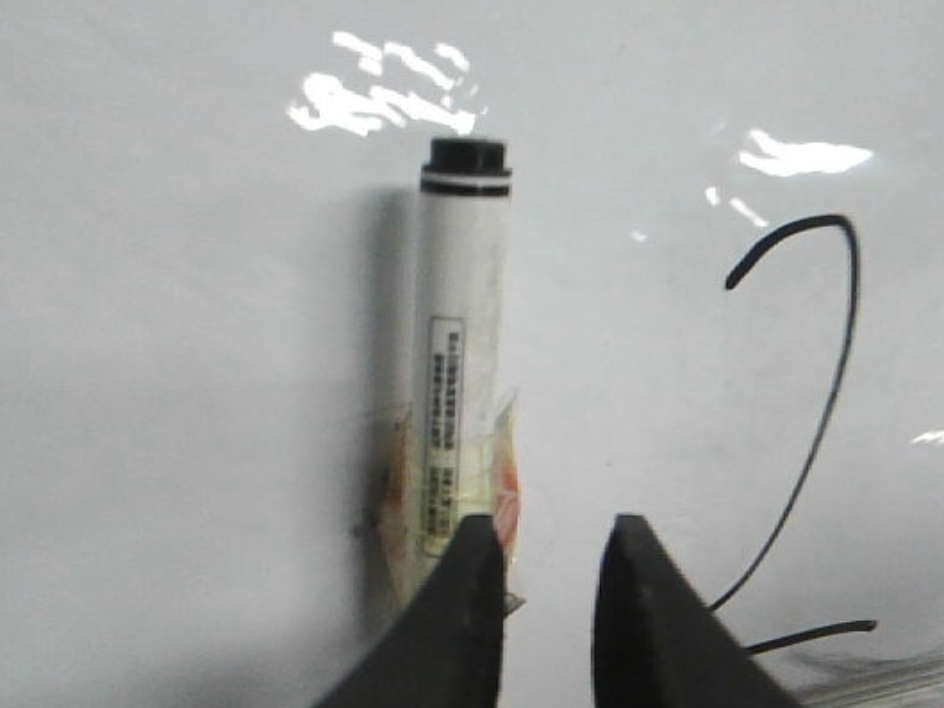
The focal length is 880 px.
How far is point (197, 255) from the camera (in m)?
0.151
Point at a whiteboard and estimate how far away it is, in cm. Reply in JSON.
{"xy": [197, 337], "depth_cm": 15.5}
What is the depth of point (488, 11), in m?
0.161
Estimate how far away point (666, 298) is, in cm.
19.7
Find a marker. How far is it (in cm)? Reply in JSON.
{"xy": [463, 204], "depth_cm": 14.6}
